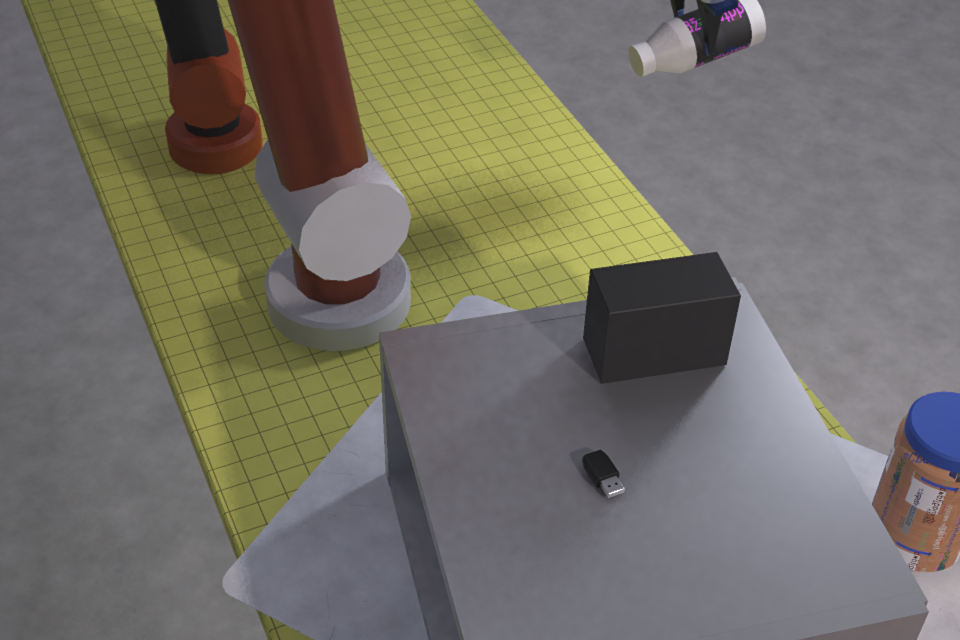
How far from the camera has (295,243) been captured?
1110 millimetres

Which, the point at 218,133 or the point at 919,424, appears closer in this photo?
the point at 919,424

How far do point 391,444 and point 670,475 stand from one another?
257mm

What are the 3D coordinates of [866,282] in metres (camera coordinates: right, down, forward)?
(0.778, -0.075, 2.652)

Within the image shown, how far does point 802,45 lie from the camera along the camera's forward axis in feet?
10.828

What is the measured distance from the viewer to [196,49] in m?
1.304

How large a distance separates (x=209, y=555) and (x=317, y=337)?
106.1cm

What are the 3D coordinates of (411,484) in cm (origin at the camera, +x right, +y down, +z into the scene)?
(-5.6, 13.3, 106.8)

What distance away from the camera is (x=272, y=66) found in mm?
1010

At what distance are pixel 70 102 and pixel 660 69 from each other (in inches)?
26.66

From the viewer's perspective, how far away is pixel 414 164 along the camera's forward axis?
140.7 centimetres

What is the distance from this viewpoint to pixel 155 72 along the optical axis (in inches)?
60.12

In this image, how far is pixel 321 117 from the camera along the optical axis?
105.0cm

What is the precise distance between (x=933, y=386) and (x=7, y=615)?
5.443 feet

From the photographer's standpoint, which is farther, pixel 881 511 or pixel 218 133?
pixel 218 133

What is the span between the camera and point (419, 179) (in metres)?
1.388
